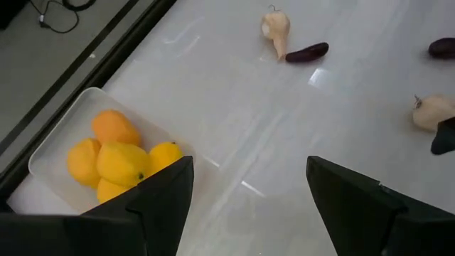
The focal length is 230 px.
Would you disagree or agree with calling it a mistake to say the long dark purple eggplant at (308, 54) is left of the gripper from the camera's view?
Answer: Agree
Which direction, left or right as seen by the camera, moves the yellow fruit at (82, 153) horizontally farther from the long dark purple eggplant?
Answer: Left
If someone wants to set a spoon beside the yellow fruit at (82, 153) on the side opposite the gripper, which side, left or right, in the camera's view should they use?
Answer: Left
